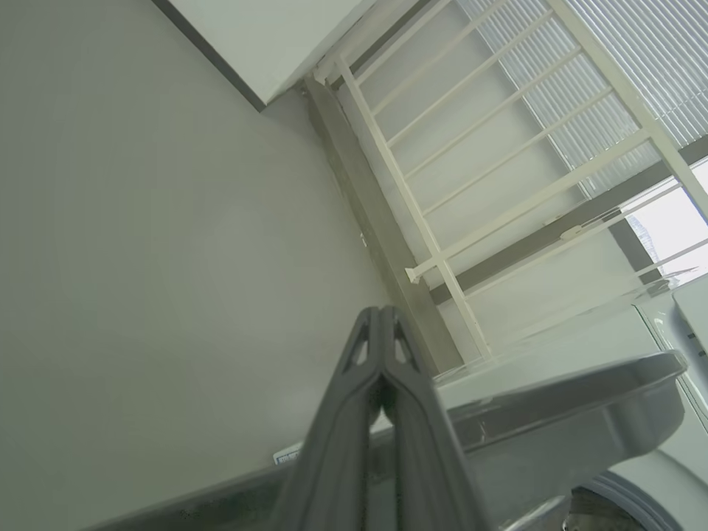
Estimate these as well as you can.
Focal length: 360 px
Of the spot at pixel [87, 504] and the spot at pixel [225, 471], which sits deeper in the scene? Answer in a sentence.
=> Between the spot at pixel [87, 504] and the spot at pixel [225, 471], the greater distance from the camera belongs to the spot at pixel [225, 471].
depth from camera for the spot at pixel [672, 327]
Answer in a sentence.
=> The spot at pixel [672, 327] appears at a camera distance of 38 centimeters.
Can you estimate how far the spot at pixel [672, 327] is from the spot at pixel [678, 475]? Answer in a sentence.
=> A straight line from the spot at pixel [678, 475] to the spot at pixel [672, 327] would be 16 centimeters long.
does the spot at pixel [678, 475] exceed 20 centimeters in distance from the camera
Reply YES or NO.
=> YES
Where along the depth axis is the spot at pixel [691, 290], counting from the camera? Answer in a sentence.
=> The range from the camera to the spot at pixel [691, 290] is 37 centimeters.
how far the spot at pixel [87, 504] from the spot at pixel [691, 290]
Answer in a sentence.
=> The spot at pixel [87, 504] and the spot at pixel [691, 290] are 81 centimeters apart.
